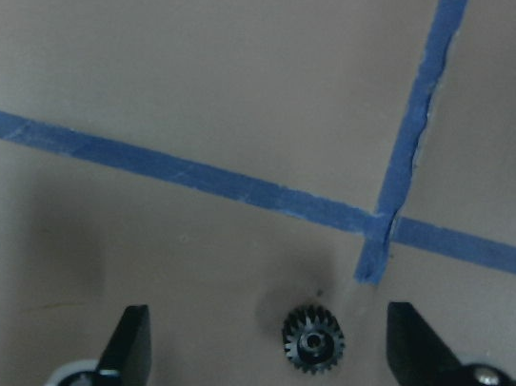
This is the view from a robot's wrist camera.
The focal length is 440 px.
how far the small black bearing gear seen at (312, 336) from gripper fingers
[m] Tell me briefly.
Answer:
About 0.018 metres.
